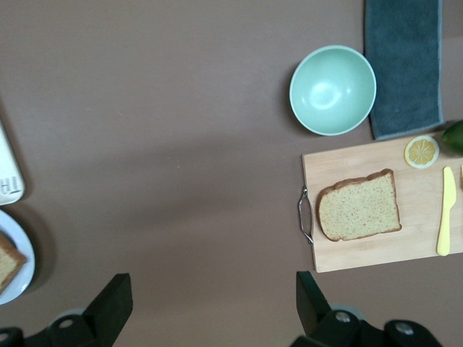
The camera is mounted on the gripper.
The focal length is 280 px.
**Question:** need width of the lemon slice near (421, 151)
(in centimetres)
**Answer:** About 6.0 centimetres.

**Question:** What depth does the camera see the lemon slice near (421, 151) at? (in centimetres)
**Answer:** That's 48.9 centimetres.

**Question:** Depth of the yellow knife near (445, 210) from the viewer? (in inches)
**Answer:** The yellow knife near (445, 210) sits about 20.2 inches away.

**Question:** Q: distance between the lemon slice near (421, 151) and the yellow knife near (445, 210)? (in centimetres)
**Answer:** Straight line: 12.6 centimetres.

